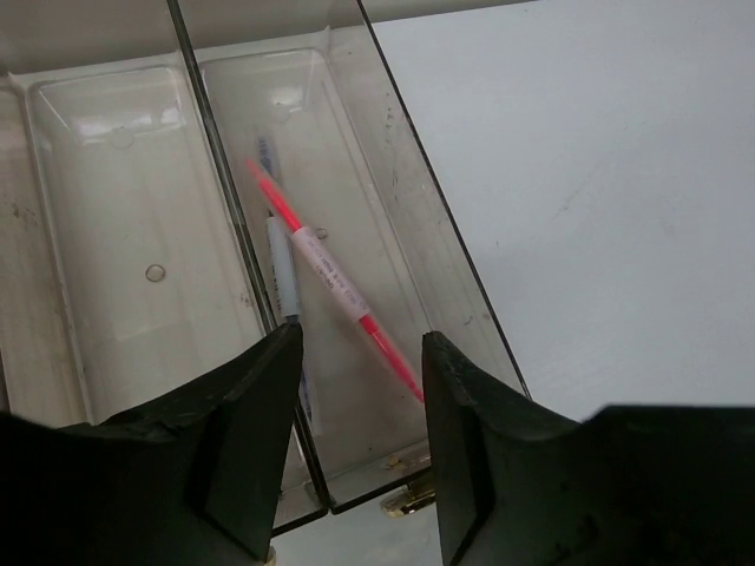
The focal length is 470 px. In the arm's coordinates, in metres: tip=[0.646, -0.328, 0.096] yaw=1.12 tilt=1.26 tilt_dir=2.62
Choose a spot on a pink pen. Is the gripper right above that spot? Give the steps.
Pink pen: pixel (304, 241)
Spot straight below the gripper: (334, 376)
Offset right in the image ≈ -0.018 m
Offset up in the image ≈ 0.064 m
Image right, in the arm's axes = (cos(yaw), sin(yaw)) = (cos(1.12), sin(1.12)) = (0.436, 0.900)
Image up, in the arm's axes = (-sin(yaw), cos(yaw)) = (-0.900, 0.436)
Move = offset right × image right + offset up × image up = -0.018 × (0.436, 0.900) + 0.064 × (-0.900, 0.436) = (-0.065, 0.012) m
Goal = tip + move = (0.646, -0.328) + (-0.065, 0.012) = (0.581, -0.316) m
Distance to move = √((-0.065)² + 0.012²) = 0.066 m
Lined up (within 0.02 m)? 0.066 ≥ 0.02, so no
